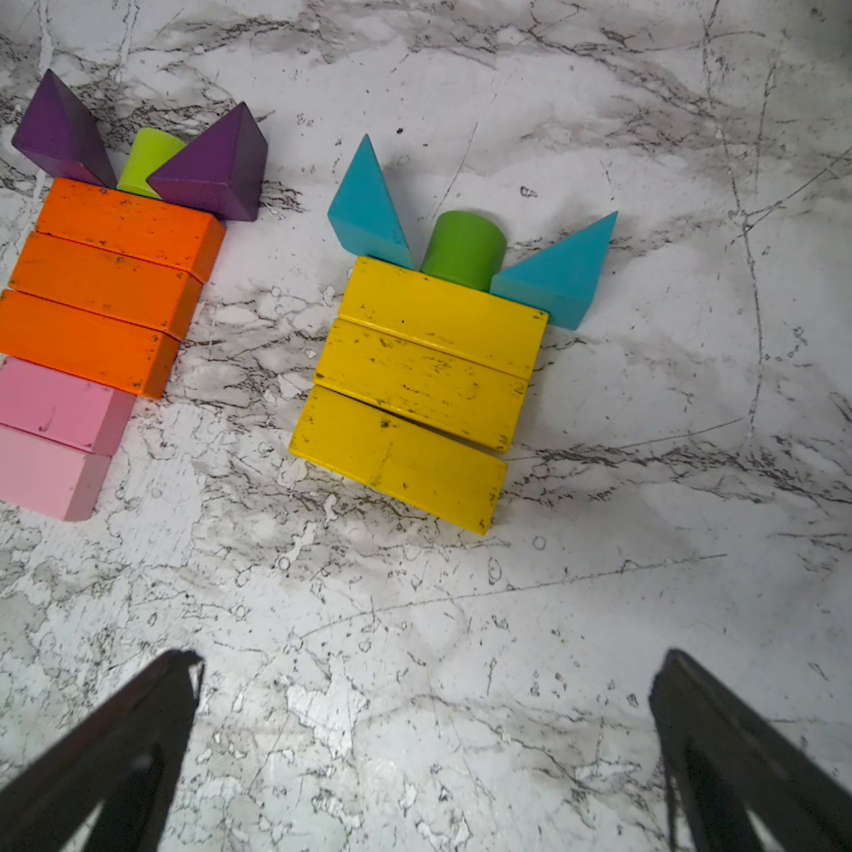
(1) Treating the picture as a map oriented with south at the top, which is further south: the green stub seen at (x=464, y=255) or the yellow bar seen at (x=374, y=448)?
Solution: The green stub.
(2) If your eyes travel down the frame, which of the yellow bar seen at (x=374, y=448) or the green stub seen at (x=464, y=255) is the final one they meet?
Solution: The yellow bar.
